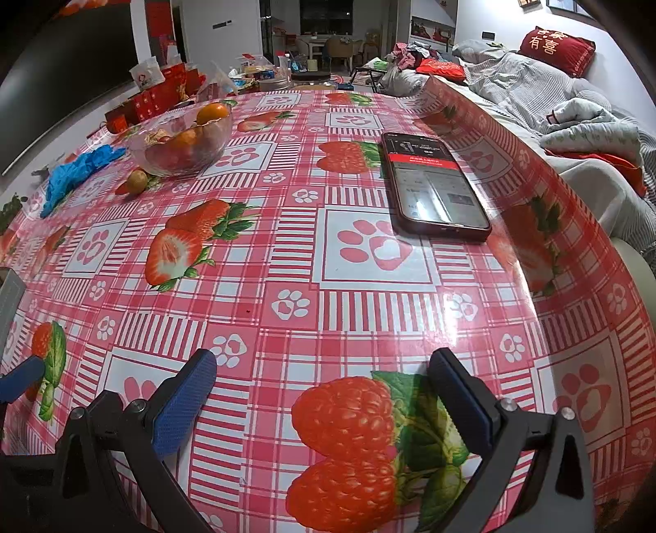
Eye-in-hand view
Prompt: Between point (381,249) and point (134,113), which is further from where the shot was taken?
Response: Point (134,113)

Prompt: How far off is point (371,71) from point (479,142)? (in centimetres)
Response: About 203.1 cm

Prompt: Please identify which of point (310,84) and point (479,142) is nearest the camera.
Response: Point (479,142)

